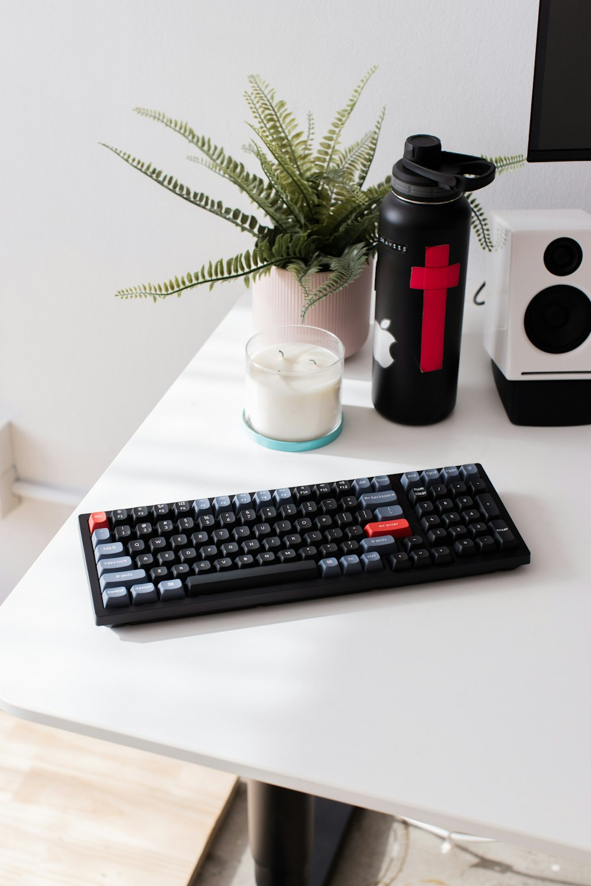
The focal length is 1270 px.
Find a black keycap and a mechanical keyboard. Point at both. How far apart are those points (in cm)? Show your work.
Black keycap: at (253, 578), depth: about 108.6 cm
Mechanical keyboard: at (295, 542), depth: about 112.2 cm
Gap across the image: about 4.5 cm
Depth gap = 112.2 - 108.6 = 3.6 cm
Distance = sqrt(gap across the image^2 + depth gap^2) = sqrt(4.5^2 + 3.6^2) = 5.8 cm
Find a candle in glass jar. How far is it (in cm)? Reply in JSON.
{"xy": [294, 390], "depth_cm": 124.7}
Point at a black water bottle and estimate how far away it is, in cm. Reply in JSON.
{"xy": [422, 282], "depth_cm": 123.8}
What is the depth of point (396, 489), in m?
1.18
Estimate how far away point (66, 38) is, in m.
1.57
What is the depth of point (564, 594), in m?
1.10
